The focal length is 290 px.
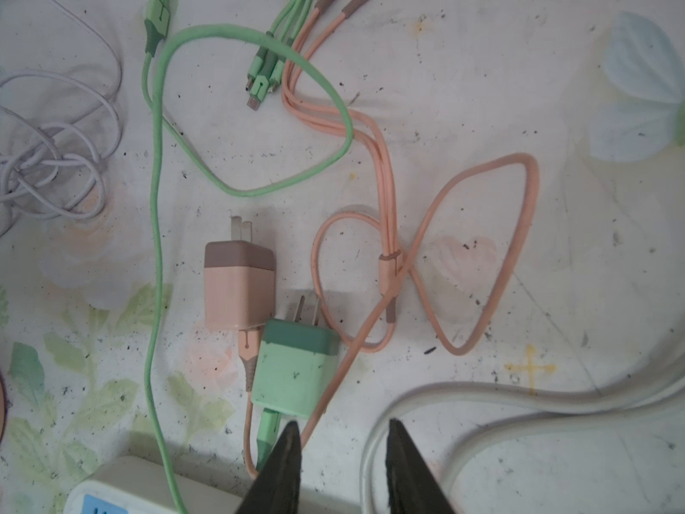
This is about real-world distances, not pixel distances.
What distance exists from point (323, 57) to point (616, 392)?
25.9 centimetres

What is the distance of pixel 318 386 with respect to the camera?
153 millimetres

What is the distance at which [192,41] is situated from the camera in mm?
232

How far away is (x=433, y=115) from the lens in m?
0.19

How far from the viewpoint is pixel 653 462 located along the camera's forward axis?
14.3 centimetres

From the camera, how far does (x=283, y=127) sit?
208 mm

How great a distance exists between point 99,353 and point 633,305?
0.35 m

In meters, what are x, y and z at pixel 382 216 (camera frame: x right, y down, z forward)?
(0.022, -0.020, 0.157)

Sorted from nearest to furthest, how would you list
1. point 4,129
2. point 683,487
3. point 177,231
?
point 683,487 → point 177,231 → point 4,129

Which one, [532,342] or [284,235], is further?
[284,235]

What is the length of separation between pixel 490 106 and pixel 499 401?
0.16 metres

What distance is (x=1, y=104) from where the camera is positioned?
0.27 meters

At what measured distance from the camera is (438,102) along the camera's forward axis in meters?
0.19

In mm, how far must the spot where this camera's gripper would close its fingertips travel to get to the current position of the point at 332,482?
110

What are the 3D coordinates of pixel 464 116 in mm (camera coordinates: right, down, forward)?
(77, -82, 184)

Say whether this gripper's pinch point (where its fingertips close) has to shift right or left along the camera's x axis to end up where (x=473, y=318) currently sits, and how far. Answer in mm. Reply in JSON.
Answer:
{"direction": "right", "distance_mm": 76}

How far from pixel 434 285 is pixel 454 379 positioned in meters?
0.05

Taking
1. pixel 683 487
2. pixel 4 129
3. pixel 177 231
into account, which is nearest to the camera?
pixel 683 487

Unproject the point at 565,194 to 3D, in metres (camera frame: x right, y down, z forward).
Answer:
(0.129, -0.033, 0.167)

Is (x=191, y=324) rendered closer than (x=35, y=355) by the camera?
Yes

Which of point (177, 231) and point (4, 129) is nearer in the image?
point (177, 231)

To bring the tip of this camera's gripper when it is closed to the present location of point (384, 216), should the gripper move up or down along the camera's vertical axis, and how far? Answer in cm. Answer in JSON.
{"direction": "up", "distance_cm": 7.5}

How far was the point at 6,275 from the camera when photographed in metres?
0.24

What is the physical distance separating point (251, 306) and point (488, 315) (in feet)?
0.45

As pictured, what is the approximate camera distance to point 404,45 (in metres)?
0.20

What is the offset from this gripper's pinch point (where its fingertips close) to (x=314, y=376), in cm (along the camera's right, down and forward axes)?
(-1.6, 0.6, 6.0)

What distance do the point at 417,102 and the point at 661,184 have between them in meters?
0.14
